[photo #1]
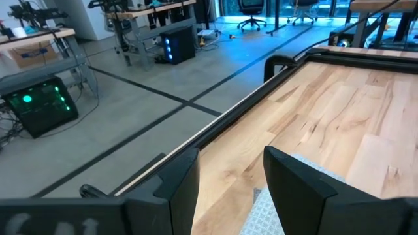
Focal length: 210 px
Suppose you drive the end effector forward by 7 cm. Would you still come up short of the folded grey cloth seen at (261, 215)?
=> Yes
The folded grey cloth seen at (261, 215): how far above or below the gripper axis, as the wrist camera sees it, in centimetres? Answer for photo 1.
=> Down 13.4 cm
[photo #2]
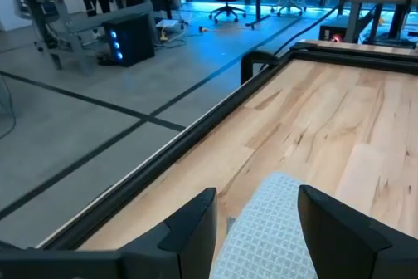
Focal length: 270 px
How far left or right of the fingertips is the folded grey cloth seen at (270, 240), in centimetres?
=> Right 2.7 cm
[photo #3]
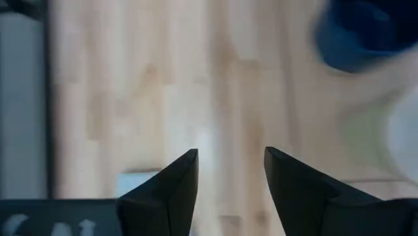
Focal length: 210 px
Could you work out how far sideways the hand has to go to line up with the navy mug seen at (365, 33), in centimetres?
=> Right 22.2 cm
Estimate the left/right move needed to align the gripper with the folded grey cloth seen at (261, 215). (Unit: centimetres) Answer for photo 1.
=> Right 4.8 cm
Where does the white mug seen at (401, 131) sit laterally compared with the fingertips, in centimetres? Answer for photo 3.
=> Right 24.1 cm
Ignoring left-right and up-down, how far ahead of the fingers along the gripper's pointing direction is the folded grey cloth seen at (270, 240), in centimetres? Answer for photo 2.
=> 11.5 cm
